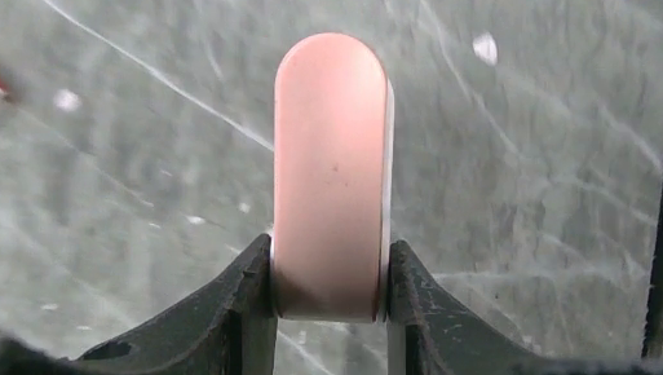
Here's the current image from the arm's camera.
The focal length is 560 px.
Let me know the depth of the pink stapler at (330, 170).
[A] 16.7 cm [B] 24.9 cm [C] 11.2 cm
C
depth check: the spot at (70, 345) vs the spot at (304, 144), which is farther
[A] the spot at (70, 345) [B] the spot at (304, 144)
A
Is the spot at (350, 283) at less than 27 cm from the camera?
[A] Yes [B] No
A
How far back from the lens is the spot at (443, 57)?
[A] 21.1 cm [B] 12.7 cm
A
